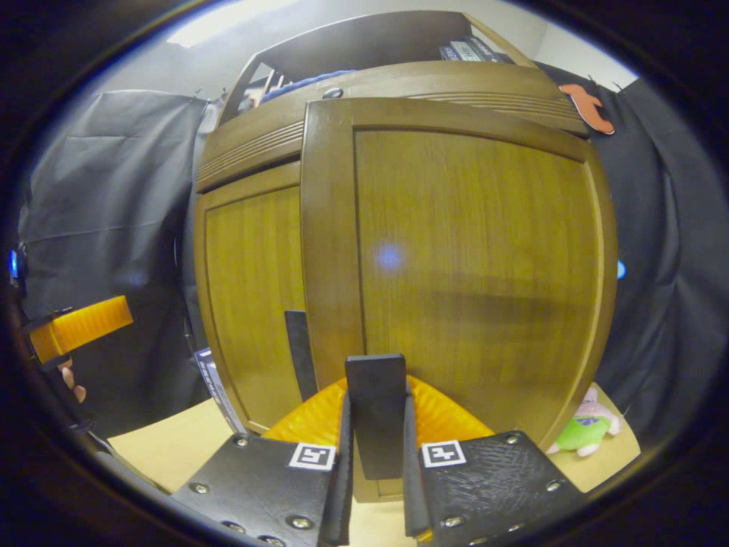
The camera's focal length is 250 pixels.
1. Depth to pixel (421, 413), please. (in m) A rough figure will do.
0.10 m
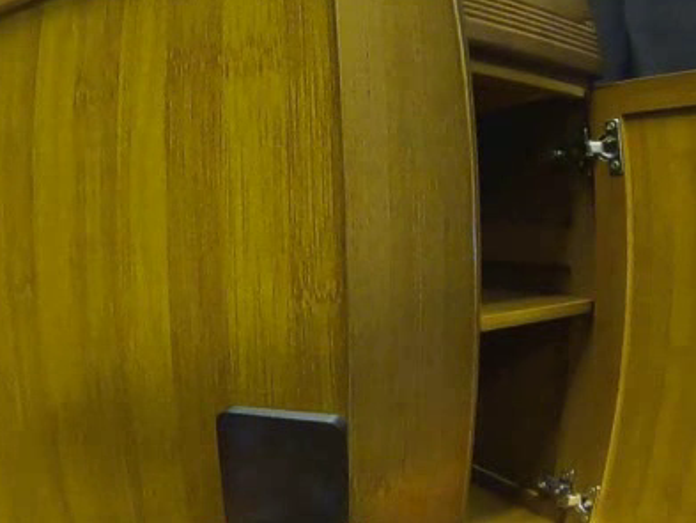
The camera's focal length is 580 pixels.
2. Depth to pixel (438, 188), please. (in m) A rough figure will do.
0.14 m
